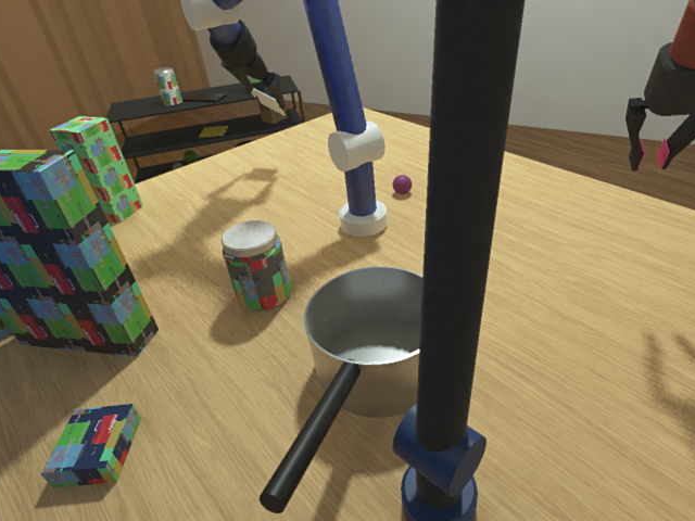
the jar seen at <256, 265>/the box seen at <101, 164> farther from lens:
box
estimated depth of the point at <467, 98> (millimetres):
233
further back: the point at <401, 433> or the point at <100, 309>:
point at <100, 309>
true distance the box seen at <101, 164> to the jar seen at <256, 265> (millimetres):
472
closest to lens, the point at <258, 116> or the point at <52, 460>:
point at <52, 460>
measured depth of the point at <419, 391> (millimetres):
366
